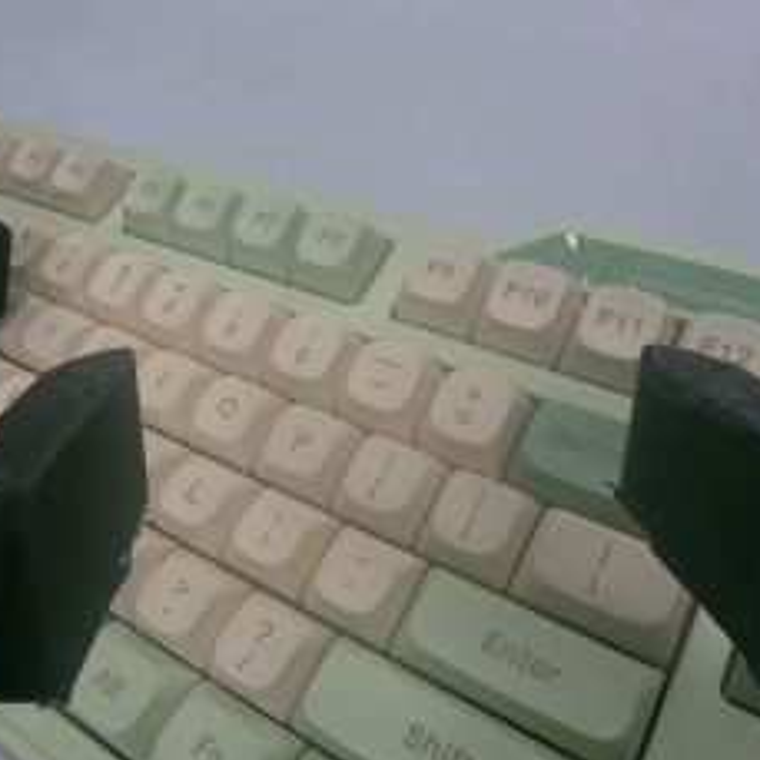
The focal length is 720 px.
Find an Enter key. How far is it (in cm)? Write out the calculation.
Pixel: (529, 638)
Endpoints: (504, 719), (553, 621)
Span in pixels = √((553 - 504)² + (719 - 621)²) = 110 px
Actual span ≈ 1.7 cm
Distance = focal length × actual span / span in pixels = 720 × 1.7 / 110 = 11.1 cm
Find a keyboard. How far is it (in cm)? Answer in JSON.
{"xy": [496, 300], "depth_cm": 14.7}
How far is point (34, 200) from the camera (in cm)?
20.8
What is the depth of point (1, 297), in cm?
17.9
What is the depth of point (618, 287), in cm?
13.9
